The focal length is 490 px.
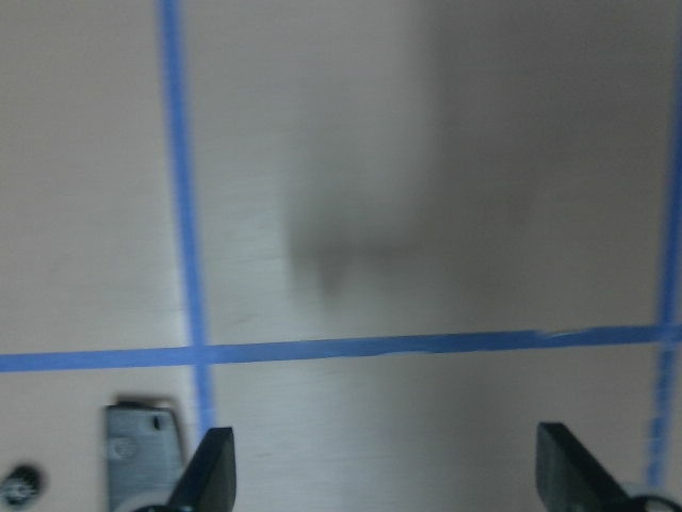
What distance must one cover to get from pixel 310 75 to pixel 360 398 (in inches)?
6.51

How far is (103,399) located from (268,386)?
90 millimetres

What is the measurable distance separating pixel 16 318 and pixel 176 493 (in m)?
0.203

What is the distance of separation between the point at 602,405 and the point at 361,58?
21.5 centimetres

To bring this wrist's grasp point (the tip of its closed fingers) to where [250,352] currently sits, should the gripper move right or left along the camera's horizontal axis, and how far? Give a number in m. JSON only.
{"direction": "left", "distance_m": 0.061}

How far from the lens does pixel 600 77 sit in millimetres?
230

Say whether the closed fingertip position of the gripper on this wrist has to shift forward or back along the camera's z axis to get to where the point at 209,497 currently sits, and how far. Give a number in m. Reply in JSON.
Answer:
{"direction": "back", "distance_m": 0.042}

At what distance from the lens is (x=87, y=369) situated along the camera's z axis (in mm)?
264

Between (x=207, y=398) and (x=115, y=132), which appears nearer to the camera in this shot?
(x=115, y=132)

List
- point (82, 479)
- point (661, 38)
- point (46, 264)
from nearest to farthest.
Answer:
point (661, 38) < point (46, 264) < point (82, 479)

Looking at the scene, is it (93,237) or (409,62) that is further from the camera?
(93,237)

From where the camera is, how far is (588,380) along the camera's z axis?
256mm

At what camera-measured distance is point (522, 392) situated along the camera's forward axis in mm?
258

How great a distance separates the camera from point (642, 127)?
0.233m

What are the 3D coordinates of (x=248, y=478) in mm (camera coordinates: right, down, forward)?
(-52, 122, 273)

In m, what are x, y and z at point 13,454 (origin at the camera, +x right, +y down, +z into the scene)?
(-0.185, 0.110, 0.275)

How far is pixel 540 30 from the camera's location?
0.227m

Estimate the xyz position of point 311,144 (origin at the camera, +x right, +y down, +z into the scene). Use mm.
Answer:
(-16, -55, 240)

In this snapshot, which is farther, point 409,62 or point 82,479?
point 82,479

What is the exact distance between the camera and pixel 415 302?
252 millimetres

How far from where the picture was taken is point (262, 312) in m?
0.256

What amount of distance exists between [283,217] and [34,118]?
131mm

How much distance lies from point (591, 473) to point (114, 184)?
233 mm

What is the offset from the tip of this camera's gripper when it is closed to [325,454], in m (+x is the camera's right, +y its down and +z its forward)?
(-0.022, 0.050, 0.108)

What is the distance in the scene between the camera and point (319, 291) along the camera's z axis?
25.3 cm

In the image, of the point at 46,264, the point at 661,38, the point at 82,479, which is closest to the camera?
the point at 661,38

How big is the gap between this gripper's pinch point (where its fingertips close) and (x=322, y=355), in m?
0.101
